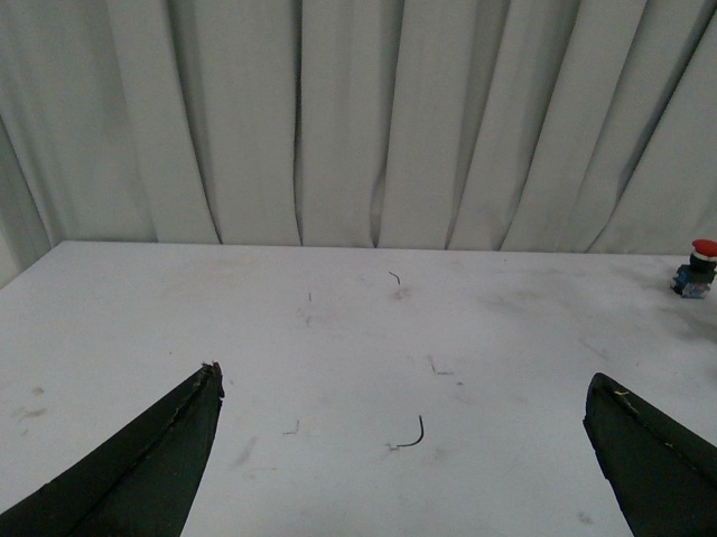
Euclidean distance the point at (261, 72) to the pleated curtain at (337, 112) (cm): 10.1
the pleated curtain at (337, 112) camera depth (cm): 55.7
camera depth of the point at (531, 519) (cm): 33.4
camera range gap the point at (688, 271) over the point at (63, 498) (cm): 53.9
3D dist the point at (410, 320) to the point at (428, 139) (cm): 23.5
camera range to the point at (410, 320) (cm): 54.4
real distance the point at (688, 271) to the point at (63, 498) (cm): 72.8
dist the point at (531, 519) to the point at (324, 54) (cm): 50.6
